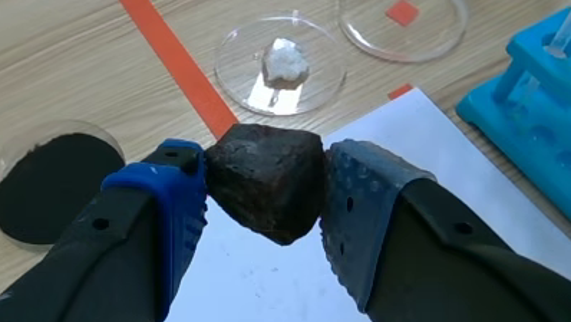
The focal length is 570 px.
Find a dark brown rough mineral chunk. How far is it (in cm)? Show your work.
Location: (264, 171)
Opposite edges: (207, 175), (323, 192)
Size in the image = √((323 − 207)² + (192 − 175)²) = 117 px
Physical size ≈ 2.9 cm
Distance from the camera = focal length × physical size ÷ size in the image = 570 × 2.9 ÷ 117 = 14.1 cm
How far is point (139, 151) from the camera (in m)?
0.367
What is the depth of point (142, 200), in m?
0.111
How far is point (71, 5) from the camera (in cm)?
43.9
